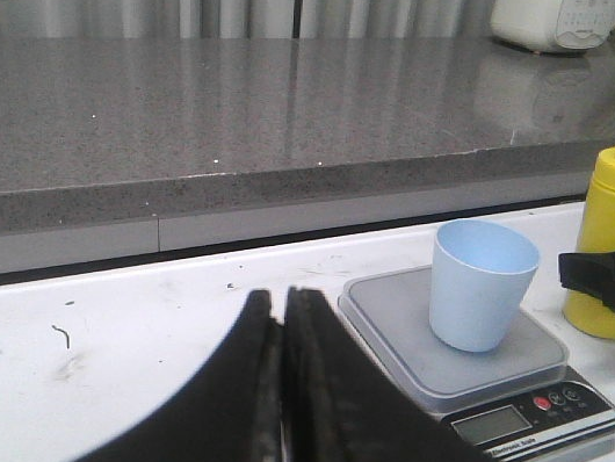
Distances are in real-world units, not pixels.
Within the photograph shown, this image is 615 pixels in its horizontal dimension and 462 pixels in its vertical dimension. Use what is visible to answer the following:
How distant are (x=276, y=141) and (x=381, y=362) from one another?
11.67 inches

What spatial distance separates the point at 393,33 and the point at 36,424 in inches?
44.52

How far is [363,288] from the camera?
0.514m

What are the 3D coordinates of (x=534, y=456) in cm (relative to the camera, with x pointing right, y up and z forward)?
(15.0, -14.9, 39.5)

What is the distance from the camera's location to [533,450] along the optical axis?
0.398 m

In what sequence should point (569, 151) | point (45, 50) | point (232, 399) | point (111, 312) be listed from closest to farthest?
point (232, 399), point (111, 312), point (569, 151), point (45, 50)

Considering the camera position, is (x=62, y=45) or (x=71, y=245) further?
(x=62, y=45)

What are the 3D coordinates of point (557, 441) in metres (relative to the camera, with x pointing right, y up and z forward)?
(0.171, -0.143, 0.407)

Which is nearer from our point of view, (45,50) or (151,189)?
(151,189)

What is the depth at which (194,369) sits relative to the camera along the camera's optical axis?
0.468 metres

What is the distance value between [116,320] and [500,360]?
321mm

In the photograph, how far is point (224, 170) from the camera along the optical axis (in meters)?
0.572

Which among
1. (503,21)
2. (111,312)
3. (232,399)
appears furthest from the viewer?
(503,21)

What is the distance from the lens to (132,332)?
1.618ft

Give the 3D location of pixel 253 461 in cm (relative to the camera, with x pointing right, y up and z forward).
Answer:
(-0.6, -2.5, 6.4)

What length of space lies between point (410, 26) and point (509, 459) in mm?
1092

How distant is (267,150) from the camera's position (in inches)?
24.65

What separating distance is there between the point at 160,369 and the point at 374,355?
172 millimetres

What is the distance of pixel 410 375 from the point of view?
16.78 inches

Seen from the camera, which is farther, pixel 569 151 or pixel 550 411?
pixel 569 151

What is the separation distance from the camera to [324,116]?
0.741 m

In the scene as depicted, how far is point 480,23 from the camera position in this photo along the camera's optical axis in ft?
4.481

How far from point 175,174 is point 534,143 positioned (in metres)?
0.444
